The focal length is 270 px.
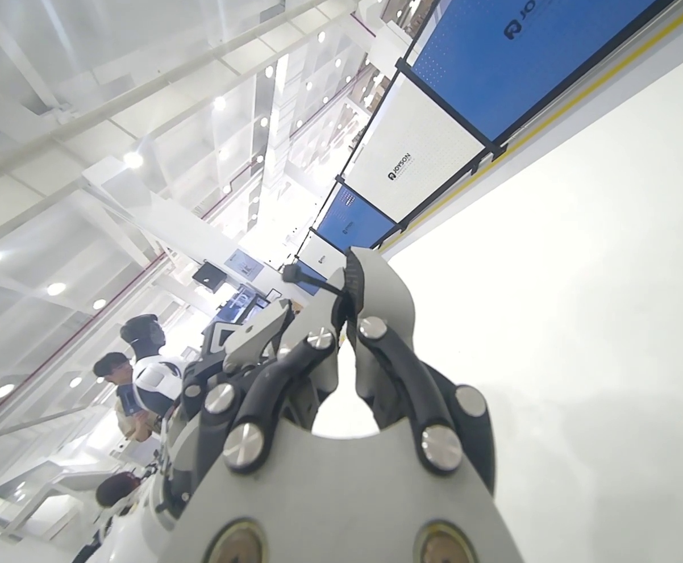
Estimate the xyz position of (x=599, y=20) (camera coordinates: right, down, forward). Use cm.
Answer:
(147.2, -148.9, 130.5)

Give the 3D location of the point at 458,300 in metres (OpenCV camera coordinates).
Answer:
(0.153, 0.023, 0.322)

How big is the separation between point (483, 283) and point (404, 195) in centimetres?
263.4

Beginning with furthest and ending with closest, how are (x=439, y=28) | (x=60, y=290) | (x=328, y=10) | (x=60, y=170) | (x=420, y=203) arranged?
(x=328, y=10), (x=60, y=290), (x=60, y=170), (x=420, y=203), (x=439, y=28)

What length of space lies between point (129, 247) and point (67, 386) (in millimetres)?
3476

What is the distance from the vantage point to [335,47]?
22.933 ft

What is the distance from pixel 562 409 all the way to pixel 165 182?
24.356 feet

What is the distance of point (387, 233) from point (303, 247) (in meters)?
1.587

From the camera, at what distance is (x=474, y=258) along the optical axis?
346 mm

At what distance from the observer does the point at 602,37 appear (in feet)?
4.439

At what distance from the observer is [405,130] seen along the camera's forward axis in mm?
2212

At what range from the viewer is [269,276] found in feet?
16.738

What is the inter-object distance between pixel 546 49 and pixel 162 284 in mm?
8157

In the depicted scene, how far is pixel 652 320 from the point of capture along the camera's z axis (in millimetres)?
145

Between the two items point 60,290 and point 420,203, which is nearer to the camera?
point 420,203

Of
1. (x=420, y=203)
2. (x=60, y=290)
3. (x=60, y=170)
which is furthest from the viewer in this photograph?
(x=60, y=290)

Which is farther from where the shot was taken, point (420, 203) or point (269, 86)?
point (269, 86)

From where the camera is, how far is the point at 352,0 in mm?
6672

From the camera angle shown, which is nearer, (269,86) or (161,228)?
(161,228)

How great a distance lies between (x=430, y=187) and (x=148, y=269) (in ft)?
23.479

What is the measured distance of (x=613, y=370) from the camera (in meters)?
0.148

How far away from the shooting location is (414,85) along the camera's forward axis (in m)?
1.927

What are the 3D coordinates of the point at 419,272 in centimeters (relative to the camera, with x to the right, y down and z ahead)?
(15.2, -1.7, 47.4)
